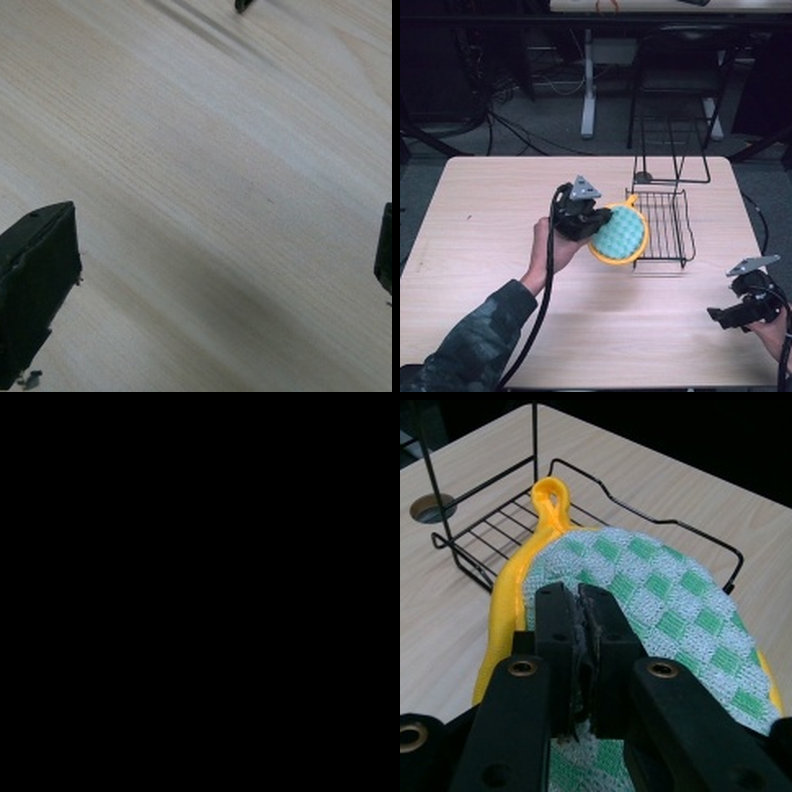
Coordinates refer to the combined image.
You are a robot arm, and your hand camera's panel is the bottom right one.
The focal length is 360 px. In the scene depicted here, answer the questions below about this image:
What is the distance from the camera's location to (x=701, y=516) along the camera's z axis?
385 millimetres

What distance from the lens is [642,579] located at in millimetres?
149

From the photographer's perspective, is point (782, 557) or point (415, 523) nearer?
point (415, 523)

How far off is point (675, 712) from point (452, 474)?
40.1 cm

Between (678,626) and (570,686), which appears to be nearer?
(570,686)

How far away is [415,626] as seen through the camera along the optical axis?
0.871 feet

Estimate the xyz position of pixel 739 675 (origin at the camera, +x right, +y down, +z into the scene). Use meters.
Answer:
(0.047, 0.026, 0.126)

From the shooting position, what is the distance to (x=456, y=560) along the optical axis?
300mm

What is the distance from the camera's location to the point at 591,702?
85mm

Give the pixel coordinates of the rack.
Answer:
(490, 532)

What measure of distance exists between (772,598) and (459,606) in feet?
0.875

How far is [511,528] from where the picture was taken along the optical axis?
1.129ft

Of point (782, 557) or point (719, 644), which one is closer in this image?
point (719, 644)

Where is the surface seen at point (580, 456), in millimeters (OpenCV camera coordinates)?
(-20, -168, 429)

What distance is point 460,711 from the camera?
0.764 feet

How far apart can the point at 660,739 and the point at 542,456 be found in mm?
414

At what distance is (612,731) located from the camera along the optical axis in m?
0.083

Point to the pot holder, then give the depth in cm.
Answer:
[670,587], 14.9 cm

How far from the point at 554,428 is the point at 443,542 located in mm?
254
